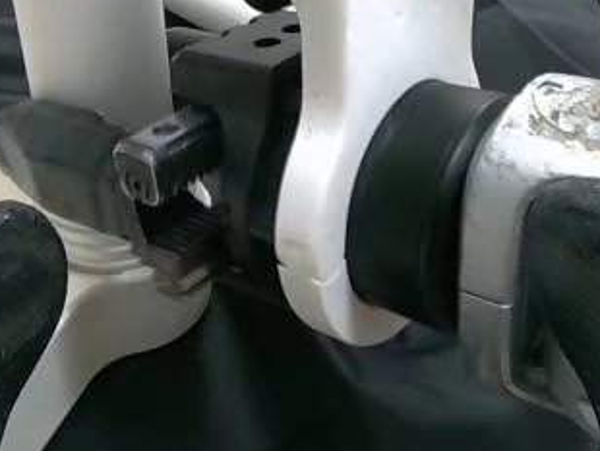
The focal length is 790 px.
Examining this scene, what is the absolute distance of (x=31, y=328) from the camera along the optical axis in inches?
3.40

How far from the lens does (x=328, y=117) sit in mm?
135

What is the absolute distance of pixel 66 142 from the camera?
7.01 inches

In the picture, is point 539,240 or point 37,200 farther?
point 37,200

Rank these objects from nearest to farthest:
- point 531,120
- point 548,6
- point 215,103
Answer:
1. point 531,120
2. point 215,103
3. point 548,6

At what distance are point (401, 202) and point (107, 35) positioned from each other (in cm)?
8.7

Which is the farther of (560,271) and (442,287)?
(442,287)

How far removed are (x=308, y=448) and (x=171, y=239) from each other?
0.205ft

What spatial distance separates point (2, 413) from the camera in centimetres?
8.0

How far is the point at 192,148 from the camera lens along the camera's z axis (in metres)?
0.15

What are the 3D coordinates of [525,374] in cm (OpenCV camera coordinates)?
(3.2, 2.2, 11.8)

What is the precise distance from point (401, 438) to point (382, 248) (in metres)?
0.07

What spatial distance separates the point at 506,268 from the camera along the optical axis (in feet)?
0.42

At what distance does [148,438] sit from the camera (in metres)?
0.20

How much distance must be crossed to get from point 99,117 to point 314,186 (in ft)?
0.24

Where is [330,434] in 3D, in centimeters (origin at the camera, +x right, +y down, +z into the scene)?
(0.7, 5.1, 19.4)

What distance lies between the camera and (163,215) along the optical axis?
6.82 inches

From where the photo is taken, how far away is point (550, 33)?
1.144 ft

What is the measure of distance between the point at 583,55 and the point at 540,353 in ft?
0.84

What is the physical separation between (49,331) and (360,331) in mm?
85

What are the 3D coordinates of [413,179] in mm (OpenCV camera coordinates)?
(19, -8, 133)

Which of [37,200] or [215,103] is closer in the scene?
[215,103]

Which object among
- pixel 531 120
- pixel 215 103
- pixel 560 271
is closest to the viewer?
pixel 560 271
